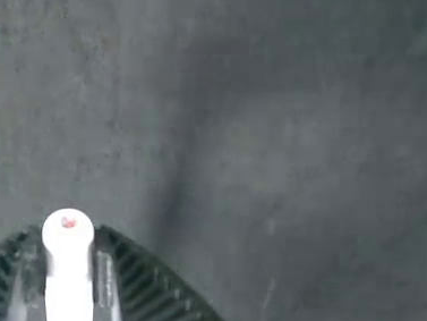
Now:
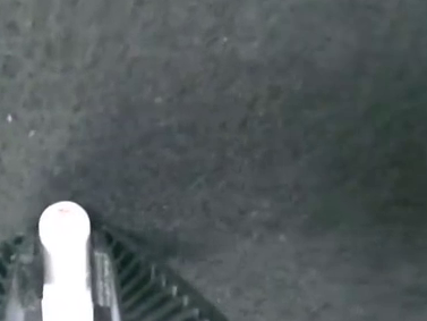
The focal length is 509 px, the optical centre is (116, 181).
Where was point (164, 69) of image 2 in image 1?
[69, 44]
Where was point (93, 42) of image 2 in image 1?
[20, 27]
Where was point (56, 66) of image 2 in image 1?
out of view
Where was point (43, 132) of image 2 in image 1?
out of view
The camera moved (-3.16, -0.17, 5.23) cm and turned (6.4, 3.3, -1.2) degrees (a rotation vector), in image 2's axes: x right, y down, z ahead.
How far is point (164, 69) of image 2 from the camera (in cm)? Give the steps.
Same point in image 1: (69, 44)
Lens distortion: small
With the camera's turn undone = (69, 44) rotated by (-6.4, -3.3, 1.2) degrees = (43, 102)
Shift in x = 43 - 164 = -121 px
Pixels from centre = 43 - 116 = -73 px
Depth = (focal length * move right - pixels from centre * move ahead) / shift = (509 * (-3.16) - (-73) * 5.23) / (-121) = (-1608.44 - (-381.79)) / (-121) = -1226.65 / (-121) = 10.1 cm
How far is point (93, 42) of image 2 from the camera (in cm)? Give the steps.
Same point in image 1: (20, 27)
Lens distortion: small
With the camera's turn undone = (20, 27) rotated by (-6.4, -3.3, 1.2) degrees = (-5, 84)
Shift in x = -5 - 93 = -98 px
Pixels from centre = -5 - 116 = -121 px
Depth = (focal length * move right - pixels from centre * move ahead) / shift = (509 * (-3.16) - (-121) * 5.23) / (-98) = (-1608.44 - (-632.83)) / (-98) = -975.61 / (-98) = 10.0 cm
